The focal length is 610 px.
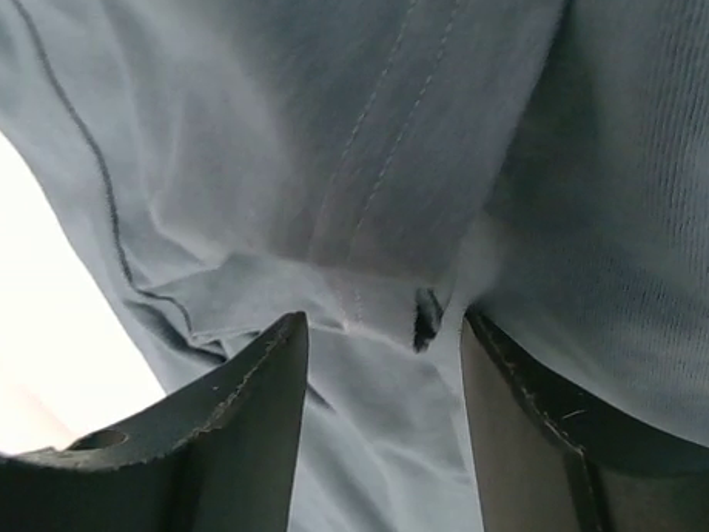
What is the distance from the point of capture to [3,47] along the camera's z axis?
0.598 ft

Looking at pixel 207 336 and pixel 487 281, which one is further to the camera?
pixel 207 336

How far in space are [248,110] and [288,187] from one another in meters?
0.02

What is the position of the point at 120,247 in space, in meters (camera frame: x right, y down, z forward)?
(-0.079, -0.006, 0.203)

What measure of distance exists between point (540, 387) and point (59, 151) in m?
0.18

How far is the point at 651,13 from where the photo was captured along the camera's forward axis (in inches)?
3.41

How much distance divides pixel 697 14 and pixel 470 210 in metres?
0.05

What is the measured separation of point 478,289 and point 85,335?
0.29 m

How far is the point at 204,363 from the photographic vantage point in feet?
0.76

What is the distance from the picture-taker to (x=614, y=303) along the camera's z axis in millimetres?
119

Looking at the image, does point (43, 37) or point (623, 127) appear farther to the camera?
point (43, 37)

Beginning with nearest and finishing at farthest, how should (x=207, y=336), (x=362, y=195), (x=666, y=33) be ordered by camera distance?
(x=666, y=33), (x=362, y=195), (x=207, y=336)

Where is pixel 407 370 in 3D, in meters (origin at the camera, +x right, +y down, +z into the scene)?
(0.017, 0.033, 0.189)

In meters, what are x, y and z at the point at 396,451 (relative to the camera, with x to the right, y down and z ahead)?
(0.015, 0.065, 0.208)

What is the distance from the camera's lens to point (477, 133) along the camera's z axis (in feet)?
0.33

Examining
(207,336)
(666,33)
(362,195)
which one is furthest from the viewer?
(207,336)

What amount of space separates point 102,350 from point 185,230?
250 mm

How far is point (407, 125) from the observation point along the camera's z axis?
102 mm

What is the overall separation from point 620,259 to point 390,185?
48 millimetres

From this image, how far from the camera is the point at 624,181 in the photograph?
0.340 feet

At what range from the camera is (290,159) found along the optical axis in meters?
0.11

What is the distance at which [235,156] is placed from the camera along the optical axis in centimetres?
11.9

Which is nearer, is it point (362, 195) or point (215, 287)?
point (362, 195)
